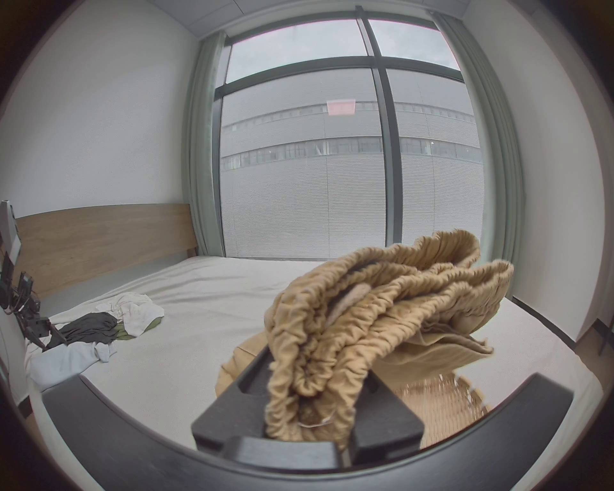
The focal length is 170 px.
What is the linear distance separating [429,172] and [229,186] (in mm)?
1553

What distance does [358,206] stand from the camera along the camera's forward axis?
115.3cm

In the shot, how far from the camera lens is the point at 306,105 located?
41.88 inches

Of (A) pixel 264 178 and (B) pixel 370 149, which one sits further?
(A) pixel 264 178

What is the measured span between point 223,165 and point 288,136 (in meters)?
0.64

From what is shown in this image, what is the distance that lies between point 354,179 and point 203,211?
1.22 m

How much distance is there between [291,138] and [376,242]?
3.362 feet

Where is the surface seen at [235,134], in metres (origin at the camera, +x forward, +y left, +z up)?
(1.227, 0.624, 0.985)

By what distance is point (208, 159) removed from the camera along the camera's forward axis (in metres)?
1.14

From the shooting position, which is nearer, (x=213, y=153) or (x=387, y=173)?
(x=387, y=173)

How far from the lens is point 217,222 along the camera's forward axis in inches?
50.03

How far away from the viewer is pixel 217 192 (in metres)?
1.29

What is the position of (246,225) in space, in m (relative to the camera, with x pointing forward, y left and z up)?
(1.337, 0.501, 0.173)

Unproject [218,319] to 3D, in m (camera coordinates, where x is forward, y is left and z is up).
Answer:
(0.469, 0.282, -0.234)

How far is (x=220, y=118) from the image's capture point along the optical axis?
1213 mm

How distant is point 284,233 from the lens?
1.28 meters

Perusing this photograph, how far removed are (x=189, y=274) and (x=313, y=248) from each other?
2.853ft

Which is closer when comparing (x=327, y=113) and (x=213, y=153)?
(x=327, y=113)

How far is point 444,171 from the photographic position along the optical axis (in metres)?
0.87

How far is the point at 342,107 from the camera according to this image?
1.02 m

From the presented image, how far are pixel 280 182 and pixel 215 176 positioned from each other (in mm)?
594
